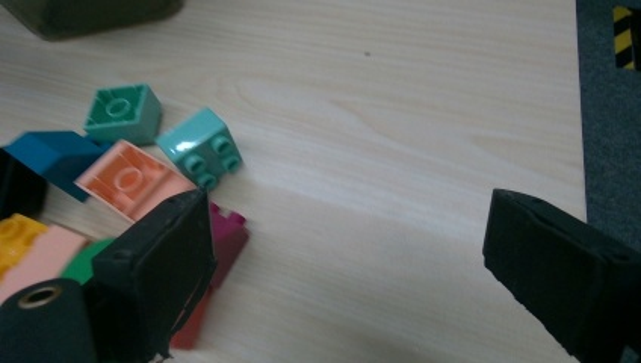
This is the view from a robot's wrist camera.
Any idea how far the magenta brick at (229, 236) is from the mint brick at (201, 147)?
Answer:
I get 4.7 cm.
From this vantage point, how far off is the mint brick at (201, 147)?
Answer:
That's 16.2 cm.
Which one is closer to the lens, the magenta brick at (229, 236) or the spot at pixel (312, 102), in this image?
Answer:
Pretty sure it's the magenta brick at (229, 236).
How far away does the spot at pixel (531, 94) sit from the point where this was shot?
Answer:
20.3 cm or so.
